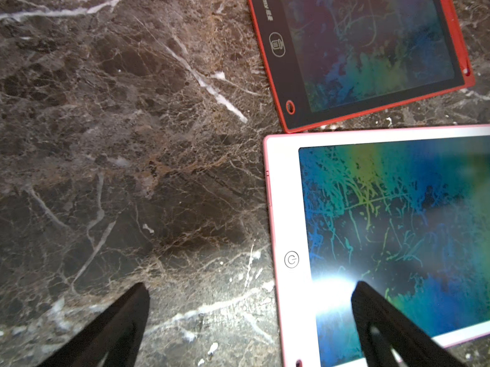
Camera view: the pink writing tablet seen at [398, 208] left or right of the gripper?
right

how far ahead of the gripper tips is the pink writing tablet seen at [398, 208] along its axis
about 92 mm

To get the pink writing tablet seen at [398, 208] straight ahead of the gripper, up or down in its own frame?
down

